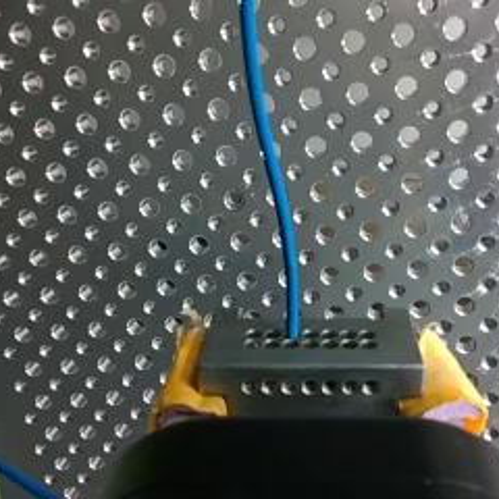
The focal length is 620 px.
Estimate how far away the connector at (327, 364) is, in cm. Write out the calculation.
Real size ≈ 4.1 cm
Opposite edges: (198, 366), (420, 363)
Size in the image = √((420 - 198)² + (366 - 363)²) = 222 px
Depth = focal length · real size / size in the image = 620 · 4.1 / 222 = 11.5 cm
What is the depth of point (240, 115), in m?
0.269
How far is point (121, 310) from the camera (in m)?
0.310
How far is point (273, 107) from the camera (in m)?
0.267
